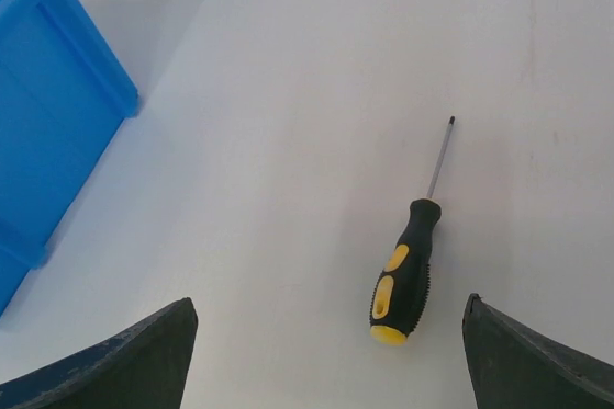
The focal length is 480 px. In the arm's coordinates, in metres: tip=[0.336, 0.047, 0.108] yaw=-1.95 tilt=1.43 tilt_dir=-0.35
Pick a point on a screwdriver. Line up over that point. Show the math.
Screwdriver: at (401, 275)
Where the gripper would land: (370, 393)
Error right in the image ≈ 0.021 m
Error up in the image ≈ 0.052 m
Image right, in the arm's axes = (cos(yaw), sin(yaw)) = (cos(-1.95), sin(-1.95)) = (-0.370, -0.929)
Image up, in the arm's axes = (-sin(yaw), cos(yaw)) = (0.929, -0.370)
Move = error right * image right + error up * image up = 0.021 * (-0.370, -0.929) + 0.052 * (0.929, -0.370) = (0.041, -0.039) m
Goal = tip + move = (0.336, 0.047) + (0.041, -0.039) = (0.377, 0.008) m
Length of the move = sqrt(0.041^2 + (-0.039)^2) = 0.057 m
Lined up before the move (within 0.02 m)? 0.057 >= 0.02, so no
